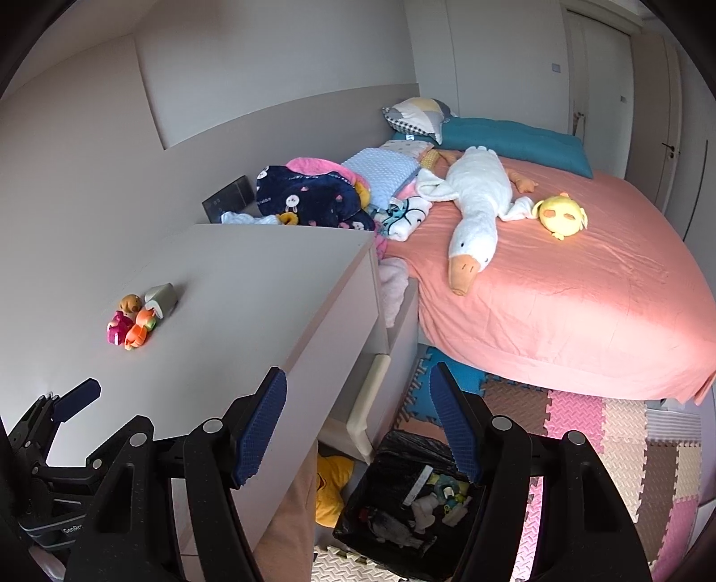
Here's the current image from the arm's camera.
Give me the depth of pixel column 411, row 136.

1566 mm

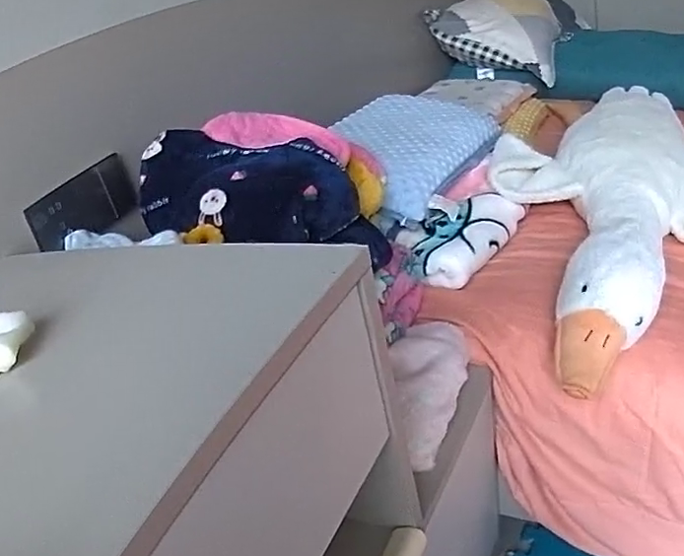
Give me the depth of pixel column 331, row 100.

1320 mm

